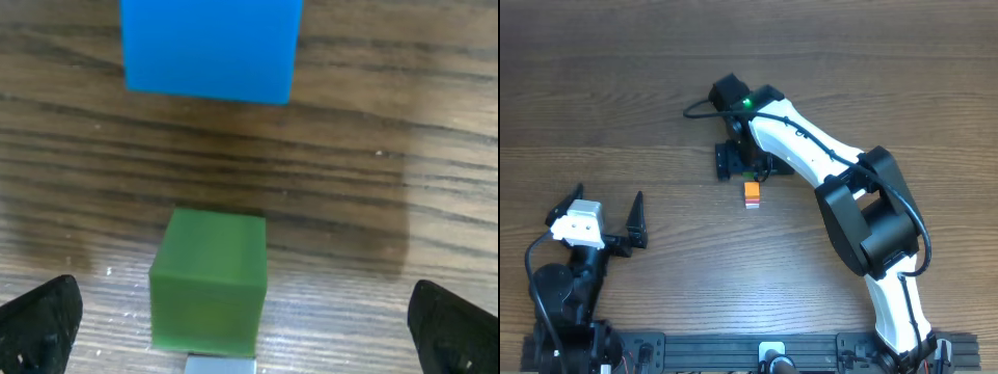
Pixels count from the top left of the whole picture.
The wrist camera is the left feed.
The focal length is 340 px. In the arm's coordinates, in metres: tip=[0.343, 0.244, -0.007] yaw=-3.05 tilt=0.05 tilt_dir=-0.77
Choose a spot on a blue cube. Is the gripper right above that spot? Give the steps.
Blue cube: at (212, 47)
Spot straight below the gripper: (243, 295)
Gap right in the image ~ -0.005 m
Gap up in the image ~ 0.069 m
Image right, in the arm's axes = (cos(yaw), sin(yaw)) = (cos(-3.05), sin(-3.05)) = (-0.996, -0.091)
Image up, in the arm's axes = (-sin(yaw), cos(yaw)) = (0.091, -0.996)
Move = gap right * image right + gap up * image up = -0.005 * (-0.996, -0.091) + 0.069 * (0.091, -0.996) = (0.011, -0.068) m
Target = tip + move = (0.343, 0.244) + (0.011, -0.068) = (0.354, 0.176) m
Length of the move = sqrt(0.011**2 + (-0.068)**2) = 0.069 m
Lined up (within 0.02 m)? 0.069 >= 0.02, so no
